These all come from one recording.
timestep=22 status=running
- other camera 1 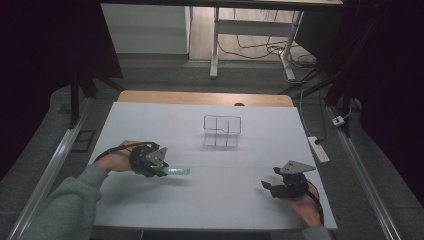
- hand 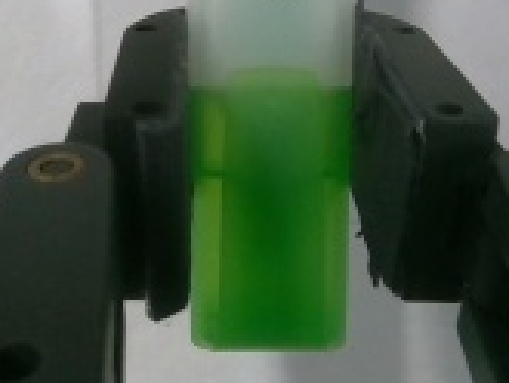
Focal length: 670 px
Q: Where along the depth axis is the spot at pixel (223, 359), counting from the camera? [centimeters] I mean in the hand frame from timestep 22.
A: 15.0 cm
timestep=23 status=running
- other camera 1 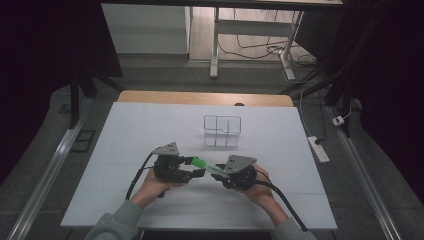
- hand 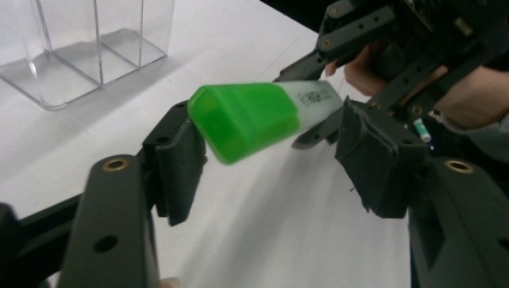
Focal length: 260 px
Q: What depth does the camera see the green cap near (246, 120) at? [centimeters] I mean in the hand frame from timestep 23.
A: 8.7 cm
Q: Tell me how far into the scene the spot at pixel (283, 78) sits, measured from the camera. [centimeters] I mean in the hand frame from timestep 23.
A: 14.6 cm
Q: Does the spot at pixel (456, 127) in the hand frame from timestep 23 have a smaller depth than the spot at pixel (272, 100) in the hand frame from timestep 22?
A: No
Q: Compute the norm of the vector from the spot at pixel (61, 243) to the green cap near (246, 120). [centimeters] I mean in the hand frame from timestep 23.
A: 6.2 cm
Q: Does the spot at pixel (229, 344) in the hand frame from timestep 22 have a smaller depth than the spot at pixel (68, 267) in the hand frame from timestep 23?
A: No
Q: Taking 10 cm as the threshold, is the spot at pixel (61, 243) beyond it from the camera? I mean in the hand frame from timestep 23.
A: No
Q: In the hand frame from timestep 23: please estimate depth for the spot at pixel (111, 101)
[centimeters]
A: 21.0 cm
